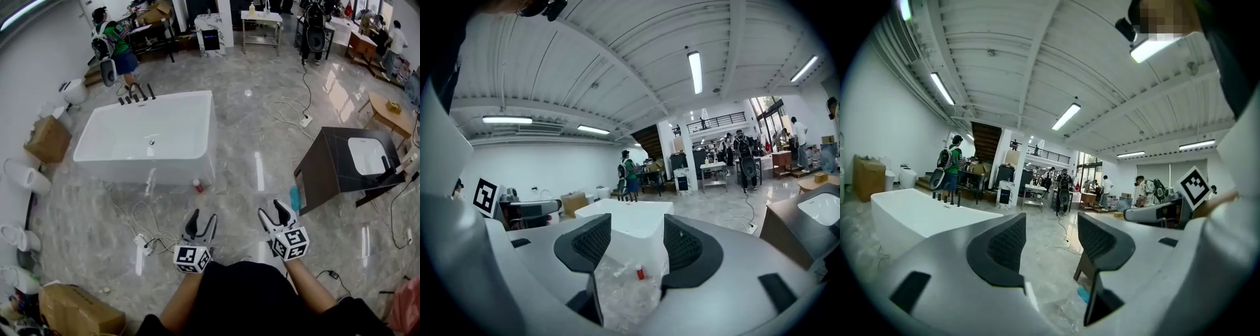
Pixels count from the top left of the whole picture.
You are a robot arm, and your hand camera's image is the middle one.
Query: How far apart, point to point, are the tub near x=634, y=222 and the spot at pixel x=689, y=153? No need to be exact.
Result: around 2.9 metres
Query: What's the z-distance of the spot at pixel x=617, y=182 from the camera? No need to be exact.
Result: around 5.4 metres
Query: How far off is the tub near x=634, y=222 from whoever took this picture? No need to be exact.
Result: around 1.0 metres
Query: How far is the spot at pixel x=714, y=96 from me, looking through this camera? No need to be exact.
Result: around 2.3 metres
Query: distance from camera to the spot at pixel x=634, y=125? No need to be exact.
Result: around 4.1 metres
Query: Which object, the spot at pixel x=576, y=88 or the spot at pixel x=669, y=100, has more distance to the camera?
Result: the spot at pixel x=669, y=100
